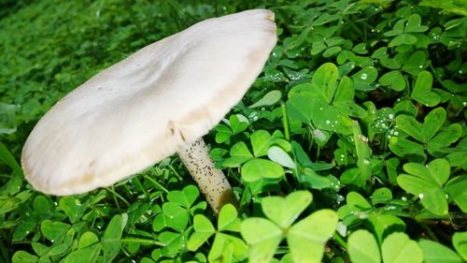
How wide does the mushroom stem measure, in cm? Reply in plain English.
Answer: The width of the mushroom stem is 0.9 cm.
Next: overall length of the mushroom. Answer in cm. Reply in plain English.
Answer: Measured along its longest side, the mushroom is about 8.6 cm.
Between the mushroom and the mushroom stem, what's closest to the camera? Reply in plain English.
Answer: For the mushroom versus the mushroom stem, closer to the camera is the mushroom.
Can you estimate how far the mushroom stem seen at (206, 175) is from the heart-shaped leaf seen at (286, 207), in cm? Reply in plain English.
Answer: Taking depth into account, the heart-shaped leaf seen at (286, 207) and the mushroom stem seen at (206, 175) are 5.7 cm apart.
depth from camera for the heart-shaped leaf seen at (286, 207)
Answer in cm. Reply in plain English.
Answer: Looking through the camera, the heart-shaped leaf seen at (286, 207) is about 16.3 cm away.
